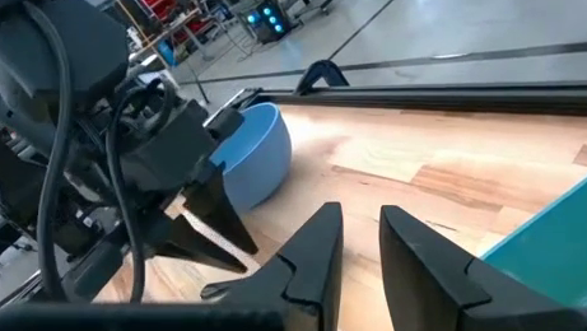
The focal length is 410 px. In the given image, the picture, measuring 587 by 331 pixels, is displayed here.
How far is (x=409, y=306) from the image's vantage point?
3.06 inches

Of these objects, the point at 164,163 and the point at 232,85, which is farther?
the point at 232,85

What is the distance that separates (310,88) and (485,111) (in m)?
0.301

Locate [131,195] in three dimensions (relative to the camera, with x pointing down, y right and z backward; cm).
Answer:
(1.9, -10.6, -28.1)

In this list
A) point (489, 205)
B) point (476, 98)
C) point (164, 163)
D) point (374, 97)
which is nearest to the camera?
point (164, 163)

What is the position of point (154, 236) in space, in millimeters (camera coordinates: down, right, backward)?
(47, -93, -288)

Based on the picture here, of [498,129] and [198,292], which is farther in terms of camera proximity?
[198,292]

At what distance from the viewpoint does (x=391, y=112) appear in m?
0.461

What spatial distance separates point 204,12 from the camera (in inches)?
210.99

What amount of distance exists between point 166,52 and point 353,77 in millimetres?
3480

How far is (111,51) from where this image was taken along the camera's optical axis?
24.0 cm

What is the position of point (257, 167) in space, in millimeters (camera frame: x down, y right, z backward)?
(2, -35, -421)

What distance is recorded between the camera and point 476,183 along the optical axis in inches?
12.11

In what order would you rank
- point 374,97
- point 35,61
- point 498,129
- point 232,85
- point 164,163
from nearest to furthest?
point 35,61 → point 164,163 → point 498,129 → point 374,97 → point 232,85

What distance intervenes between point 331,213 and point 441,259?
3.0 cm

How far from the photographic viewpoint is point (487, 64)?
2.083m

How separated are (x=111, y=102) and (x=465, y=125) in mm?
290

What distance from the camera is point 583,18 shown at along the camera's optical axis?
6.214ft

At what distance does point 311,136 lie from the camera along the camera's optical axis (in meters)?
0.536

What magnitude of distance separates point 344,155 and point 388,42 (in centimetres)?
286.9

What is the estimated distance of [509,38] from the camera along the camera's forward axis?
2.148m

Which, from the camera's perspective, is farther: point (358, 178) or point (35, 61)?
point (358, 178)
